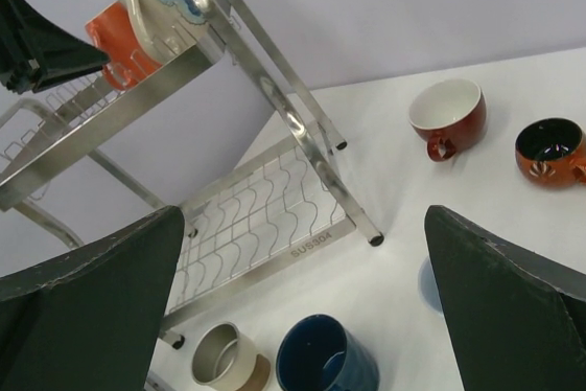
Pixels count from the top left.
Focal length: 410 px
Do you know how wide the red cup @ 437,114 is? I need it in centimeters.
roughly 10.3 centimeters
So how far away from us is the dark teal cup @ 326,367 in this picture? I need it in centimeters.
It's about 48.9 centimeters away.
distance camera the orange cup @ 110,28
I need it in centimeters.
About 52.6 centimeters.
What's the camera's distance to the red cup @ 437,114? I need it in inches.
I'd estimate 25.7 inches.
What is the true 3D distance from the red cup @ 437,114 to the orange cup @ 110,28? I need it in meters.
~0.488 meters
